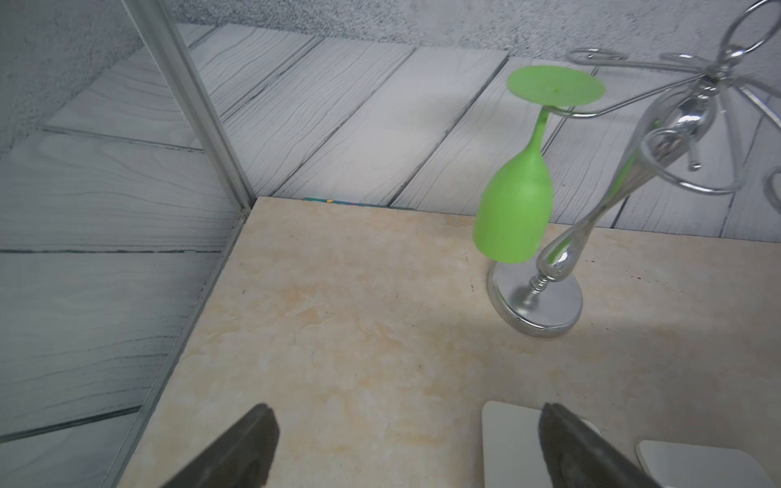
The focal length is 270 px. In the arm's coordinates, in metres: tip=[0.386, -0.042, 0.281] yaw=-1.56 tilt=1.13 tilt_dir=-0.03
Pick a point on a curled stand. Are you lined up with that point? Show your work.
Curled stand: pixel (535, 293)
Going straight down, the gripper lands at: (378, 462)
Offset right in the image ≈ 0.233 m
Offset up in the image ≈ 0.199 m
Image right, in the arm's axes = (cos(yaw), sin(yaw)) = (cos(-1.56), sin(-1.56)) = (0.011, -1.000)
Image up, in the arm's axes = (-sin(yaw), cos(yaw)) = (1.000, 0.011)
Move = offset right · image right + offset up · image up = 0.233 · (0.011, -1.000) + 0.199 · (1.000, 0.011) = (0.202, -0.231) m
New position = tip + move = (0.386, -0.042) + (0.202, -0.231) = (0.588, -0.273) m
Distance to move = √(0.202² + (-0.231)²) = 0.307 m
Lined up (within 0.02 m)? 0.307 ≥ 0.02, so no
